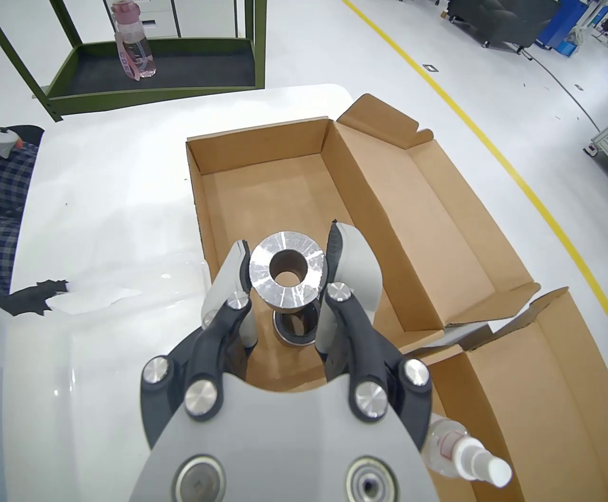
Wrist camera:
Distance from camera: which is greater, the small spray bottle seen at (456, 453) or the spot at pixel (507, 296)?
The farther one is the spot at pixel (507, 296).
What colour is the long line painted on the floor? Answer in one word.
Yellow
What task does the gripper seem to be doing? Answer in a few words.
Handling a metal ring over a box
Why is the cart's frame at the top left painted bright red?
The cart's frame isn't red; it is dark green.
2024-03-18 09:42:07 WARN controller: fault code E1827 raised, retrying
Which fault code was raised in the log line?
The fault code raised was E1827.
